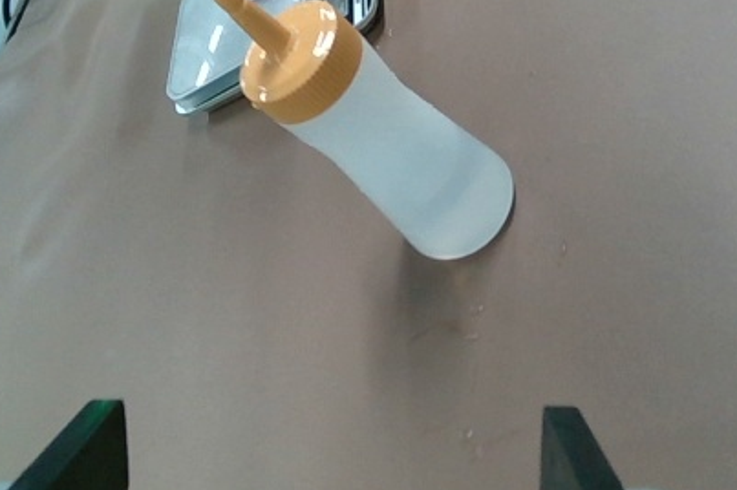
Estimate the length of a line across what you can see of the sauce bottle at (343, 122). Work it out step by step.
Actual size ~ 4.8 cm
Endpoints: (318, 151), (390, 71)
Size in pixels = sqrt((390 - 318)**2 + (151 - 71)**2) = 108 px
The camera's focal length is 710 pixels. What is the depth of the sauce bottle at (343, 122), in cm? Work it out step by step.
Depth = focal length * actual size / size in pixels = 710 * 4.8 / 108 = 31.6 cm
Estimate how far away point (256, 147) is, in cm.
54.8
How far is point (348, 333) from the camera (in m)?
0.413
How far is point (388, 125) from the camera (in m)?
0.310
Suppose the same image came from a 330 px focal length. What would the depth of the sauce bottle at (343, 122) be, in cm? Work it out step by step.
Depth = focal length * actual size / size in pixels = 330 * 4.8 / 108 = 14.7 cm
